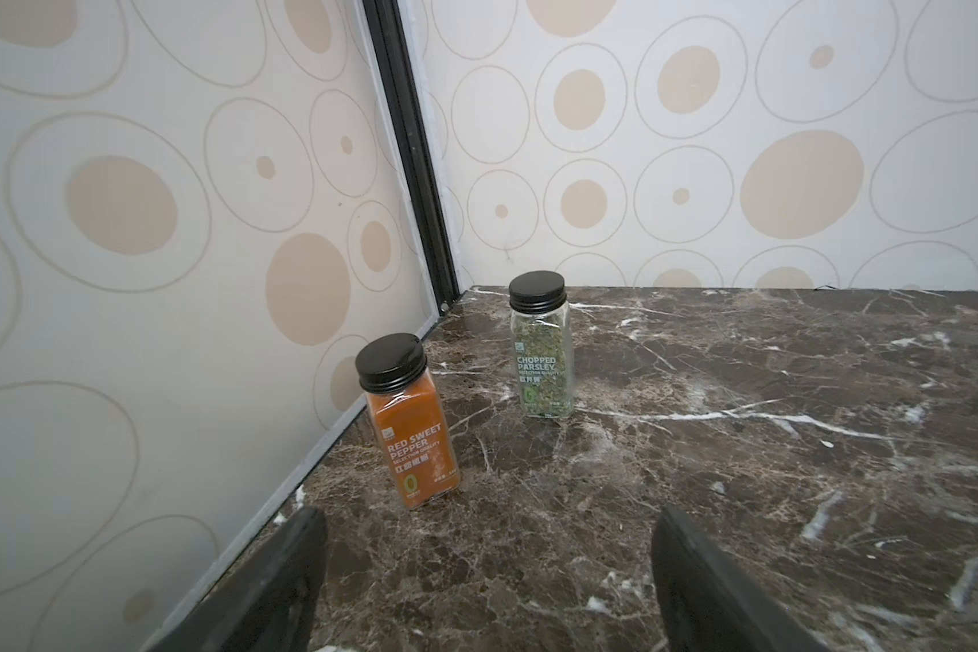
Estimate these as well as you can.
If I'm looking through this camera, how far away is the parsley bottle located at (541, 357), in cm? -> 29.0
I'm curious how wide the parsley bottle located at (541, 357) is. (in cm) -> 4.3
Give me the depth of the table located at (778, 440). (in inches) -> 10.4
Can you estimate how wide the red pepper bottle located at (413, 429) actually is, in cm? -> 4.1
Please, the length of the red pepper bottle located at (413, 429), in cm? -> 10.9
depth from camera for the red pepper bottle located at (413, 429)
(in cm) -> 24.0
